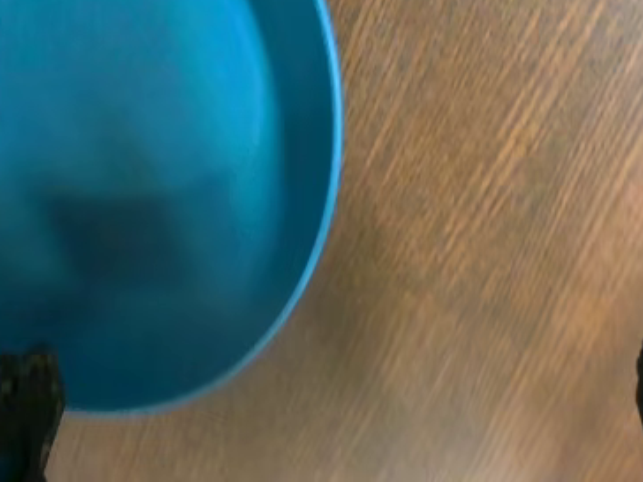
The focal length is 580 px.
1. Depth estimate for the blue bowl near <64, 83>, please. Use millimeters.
219 millimetres
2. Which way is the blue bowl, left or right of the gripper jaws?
left
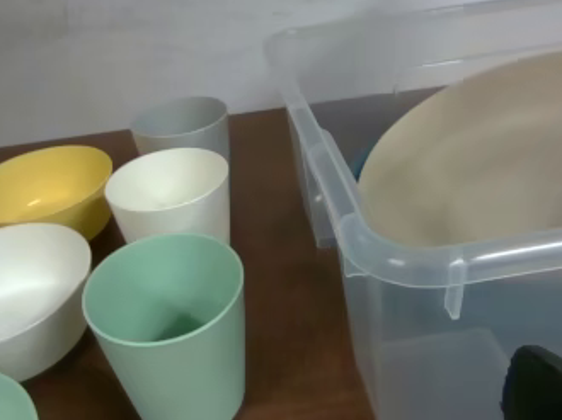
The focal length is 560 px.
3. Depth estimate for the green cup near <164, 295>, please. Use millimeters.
295 millimetres
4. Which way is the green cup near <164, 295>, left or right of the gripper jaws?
left
